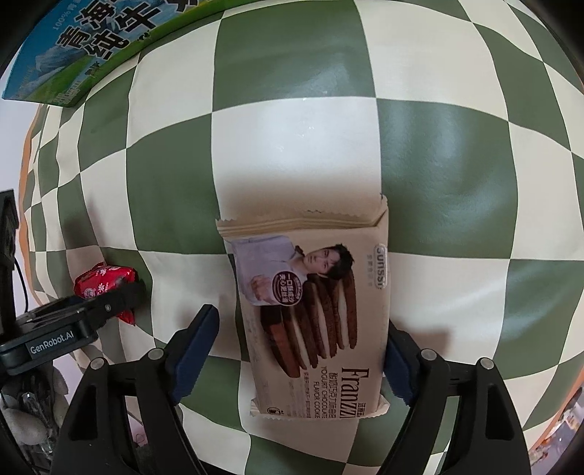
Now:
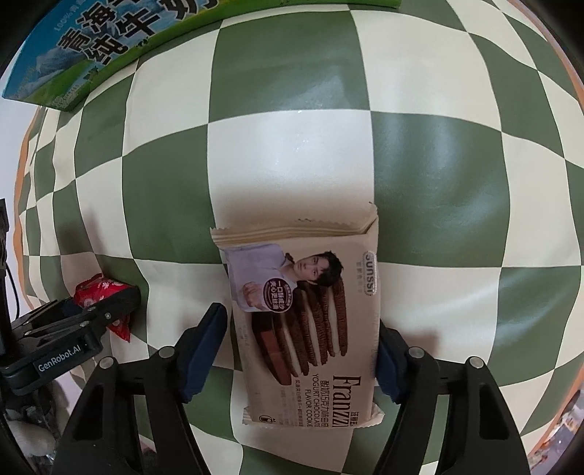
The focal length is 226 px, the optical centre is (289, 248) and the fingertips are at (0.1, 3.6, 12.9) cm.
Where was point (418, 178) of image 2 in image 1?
[426, 167]
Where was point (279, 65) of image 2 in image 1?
[282, 53]
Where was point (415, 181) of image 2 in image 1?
[423, 169]
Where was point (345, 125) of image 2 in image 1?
[350, 112]
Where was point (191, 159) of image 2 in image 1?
[196, 149]
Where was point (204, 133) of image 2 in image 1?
[208, 123]
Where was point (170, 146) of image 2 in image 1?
[175, 136]
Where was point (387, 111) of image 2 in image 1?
[392, 98]
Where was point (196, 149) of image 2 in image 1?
[200, 139]
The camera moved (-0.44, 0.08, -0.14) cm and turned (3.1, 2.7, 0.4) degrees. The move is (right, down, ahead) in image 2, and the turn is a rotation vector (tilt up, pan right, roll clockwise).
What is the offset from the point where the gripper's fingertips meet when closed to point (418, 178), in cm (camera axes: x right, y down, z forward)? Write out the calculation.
Same point in image 1: (426, 167)
Lens distortion: too large to triangulate
Estimated depth ≈ 12.4 cm
Right of the camera ≈ 8.4 cm
Down from the camera ≈ -4.5 cm
From the fingertips = (right, down, depth) - fingertips = (8.4, -4.5, 12.4) - (0.1, 3.6, 12.9) = (8.3, -8.1, -0.5) cm
Between the fingers? no
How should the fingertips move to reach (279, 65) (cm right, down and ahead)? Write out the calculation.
Same point in image 1: (282, 53)
Lens distortion: too large to triangulate
Estimated depth ≈ 12.1 cm
Right of the camera ≈ -0.7 cm
Down from the camera ≈ -13.0 cm
From the fingertips = (right, down, depth) - fingertips = (-0.7, -13.0, 12.1) - (0.1, 3.6, 12.9) = (-0.8, -16.6, -0.8) cm
Between the fingers? no
